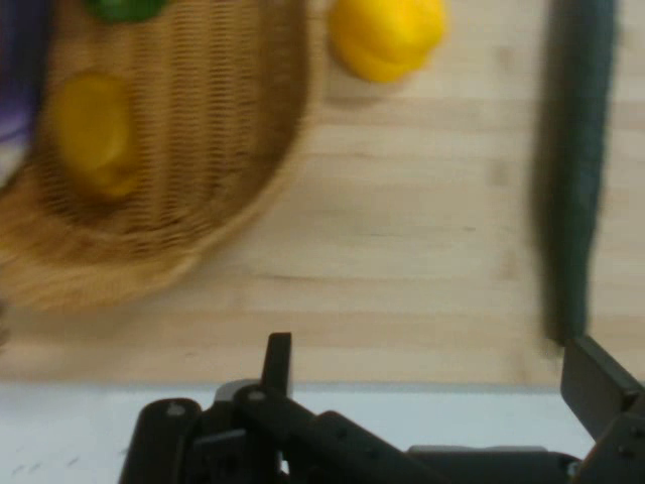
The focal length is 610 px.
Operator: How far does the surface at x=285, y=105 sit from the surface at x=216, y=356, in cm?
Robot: 18.3cm.
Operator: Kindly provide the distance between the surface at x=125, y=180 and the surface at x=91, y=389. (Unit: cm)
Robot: 14.0cm.
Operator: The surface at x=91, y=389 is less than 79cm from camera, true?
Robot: Yes.
